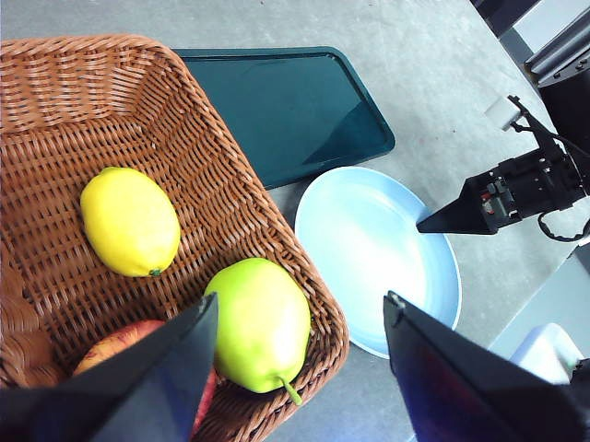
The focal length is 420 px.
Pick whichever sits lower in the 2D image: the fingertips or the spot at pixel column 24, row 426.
the spot at pixel column 24, row 426
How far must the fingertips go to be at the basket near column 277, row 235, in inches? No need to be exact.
7
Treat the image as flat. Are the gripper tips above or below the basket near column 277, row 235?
below
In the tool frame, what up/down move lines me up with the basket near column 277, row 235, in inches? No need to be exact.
down: 2
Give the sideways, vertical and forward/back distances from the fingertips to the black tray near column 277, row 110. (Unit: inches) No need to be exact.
left: 1, then up: 1, then forward: 14
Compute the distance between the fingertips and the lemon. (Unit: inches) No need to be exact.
7
